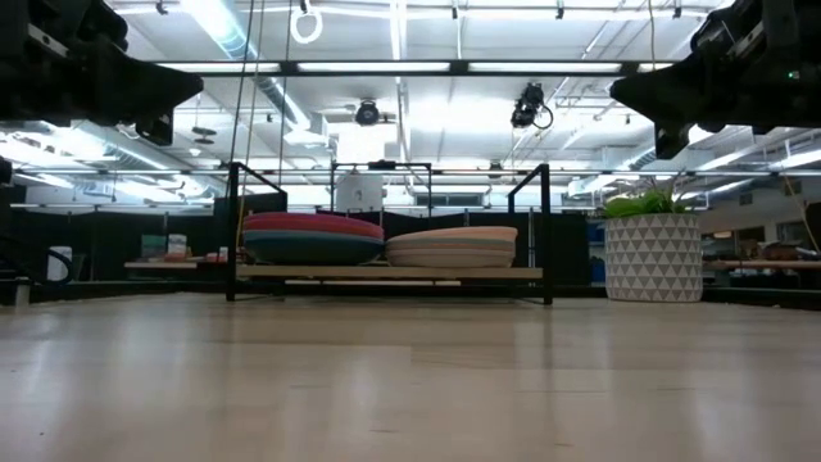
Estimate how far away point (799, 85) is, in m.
0.354
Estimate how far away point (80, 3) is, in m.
0.365
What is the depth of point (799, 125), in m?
0.376
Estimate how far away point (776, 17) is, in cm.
30.2
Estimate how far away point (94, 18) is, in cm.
37.8
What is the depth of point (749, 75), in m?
0.318
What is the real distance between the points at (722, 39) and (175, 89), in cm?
50.3
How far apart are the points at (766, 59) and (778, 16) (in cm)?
3.4
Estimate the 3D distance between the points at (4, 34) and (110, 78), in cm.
7.3
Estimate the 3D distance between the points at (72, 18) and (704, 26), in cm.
58.3
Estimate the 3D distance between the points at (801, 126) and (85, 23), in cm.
64.8
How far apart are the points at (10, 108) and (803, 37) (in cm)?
70.5
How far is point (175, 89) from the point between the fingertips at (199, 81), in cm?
2.3
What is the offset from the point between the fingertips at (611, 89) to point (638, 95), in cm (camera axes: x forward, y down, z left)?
-1.5, 1.1, -1.8
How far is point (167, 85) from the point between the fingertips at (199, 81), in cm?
2.7
